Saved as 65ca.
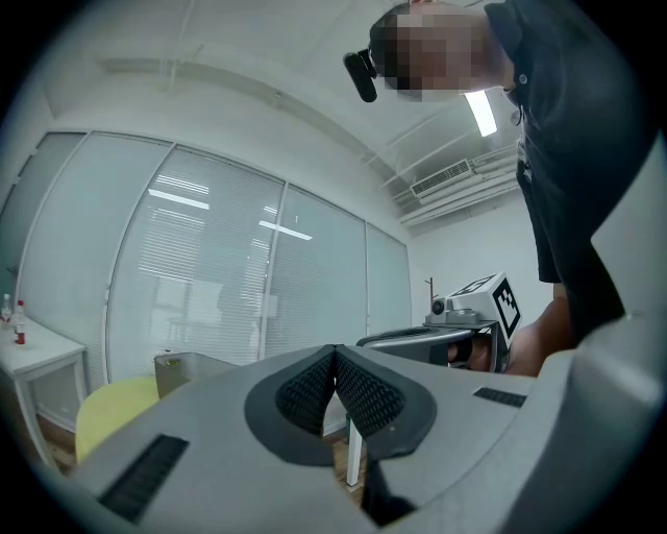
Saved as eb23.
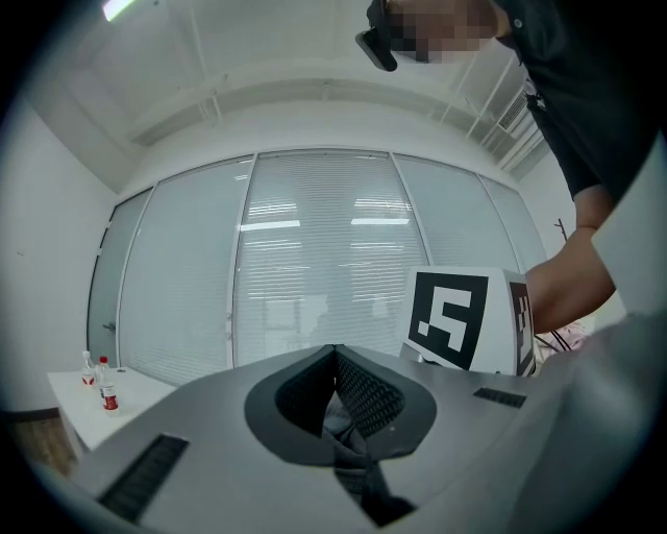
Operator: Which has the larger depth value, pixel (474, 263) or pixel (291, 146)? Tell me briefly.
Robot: It's pixel (291, 146).
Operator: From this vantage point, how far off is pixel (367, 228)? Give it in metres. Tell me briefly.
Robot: The depth is 0.89 m.
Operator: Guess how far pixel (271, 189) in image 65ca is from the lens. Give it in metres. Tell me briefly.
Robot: It's roughly 1.28 m from the lens.
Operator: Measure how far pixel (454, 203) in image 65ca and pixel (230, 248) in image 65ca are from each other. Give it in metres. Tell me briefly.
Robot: Estimated: 2.95 m.
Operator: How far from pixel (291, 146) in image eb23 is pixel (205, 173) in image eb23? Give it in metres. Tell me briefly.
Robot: 0.73 m or so.
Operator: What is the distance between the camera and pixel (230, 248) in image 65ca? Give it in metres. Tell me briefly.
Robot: About 1.01 m from the camera.
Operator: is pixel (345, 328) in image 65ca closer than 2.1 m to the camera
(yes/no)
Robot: Yes
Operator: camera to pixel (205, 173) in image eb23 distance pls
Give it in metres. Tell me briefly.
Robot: I'd estimate 0.95 m.
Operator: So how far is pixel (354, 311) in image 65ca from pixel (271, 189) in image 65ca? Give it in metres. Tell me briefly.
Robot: About 1.43 m, straight-line.
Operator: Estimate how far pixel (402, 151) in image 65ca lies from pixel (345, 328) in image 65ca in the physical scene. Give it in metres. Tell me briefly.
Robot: ~2.61 m
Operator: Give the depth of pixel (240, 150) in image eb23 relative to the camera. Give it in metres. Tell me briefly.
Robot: About 1.02 m from the camera.
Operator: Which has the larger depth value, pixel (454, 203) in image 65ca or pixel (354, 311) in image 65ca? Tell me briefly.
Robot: The more distant is pixel (454, 203) in image 65ca.
